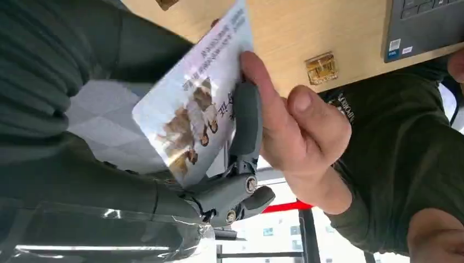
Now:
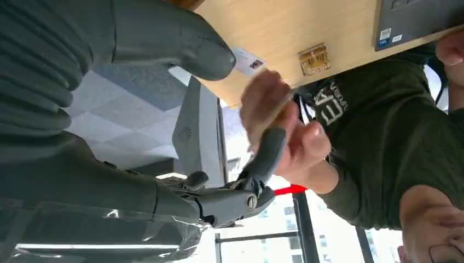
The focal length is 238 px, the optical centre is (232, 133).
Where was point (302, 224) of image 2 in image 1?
[307, 244]
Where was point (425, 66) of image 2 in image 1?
[440, 84]
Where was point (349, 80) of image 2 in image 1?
[358, 92]
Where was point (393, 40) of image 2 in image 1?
[402, 52]
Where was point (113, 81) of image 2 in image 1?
[127, 88]
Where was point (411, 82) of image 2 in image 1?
[422, 98]
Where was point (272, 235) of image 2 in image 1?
[277, 254]
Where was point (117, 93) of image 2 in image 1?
[130, 100]
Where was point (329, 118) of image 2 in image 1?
hidden
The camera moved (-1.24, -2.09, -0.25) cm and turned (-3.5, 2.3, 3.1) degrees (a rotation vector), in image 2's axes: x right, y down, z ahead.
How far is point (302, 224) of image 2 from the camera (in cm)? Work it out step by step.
In image 1: (307, 244)
Lens distortion: small
With the camera's turn undone = (307, 244) rotated by (3.5, -2.3, -3.1) degrees = (300, 222)
Parallax in x = 300 - 302 = -2 px, too small to triangulate
Depth ≈ 298.6 cm
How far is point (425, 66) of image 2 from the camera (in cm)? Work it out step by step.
In image 1: (440, 84)
Lens distortion: small
With the camera's turn undone = (440, 84) rotated by (3.5, -2.3, -3.1) degrees = (424, 60)
Parallax in y = 60 - 66 = -6 px, too small to triangulate
Depth ≈ 80.1 cm
